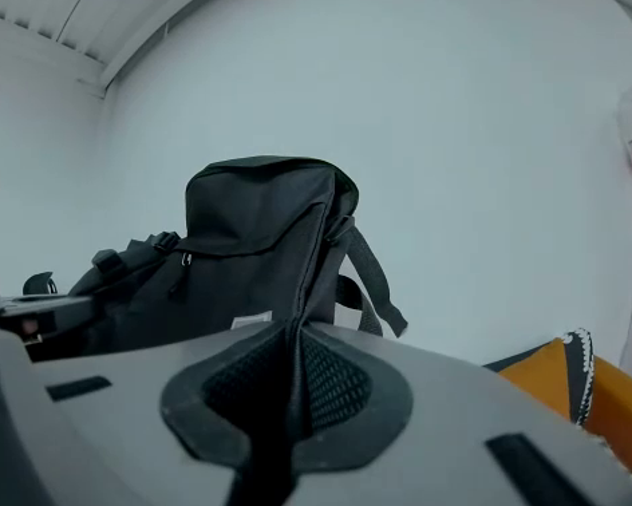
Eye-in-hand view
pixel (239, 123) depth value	60.6 centimetres.
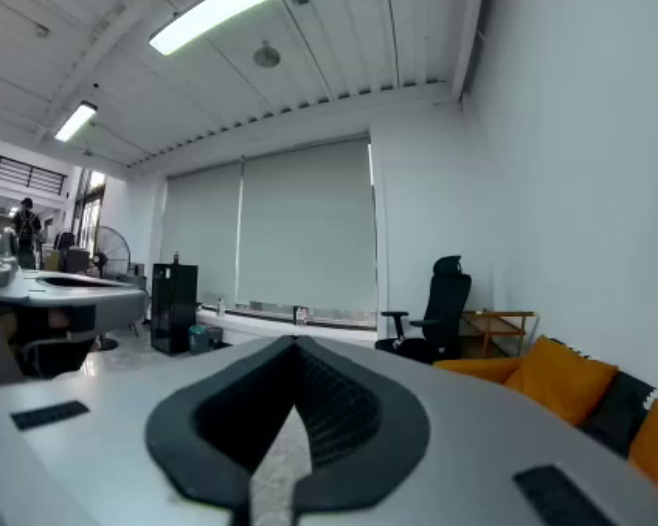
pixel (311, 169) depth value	256.1 centimetres.
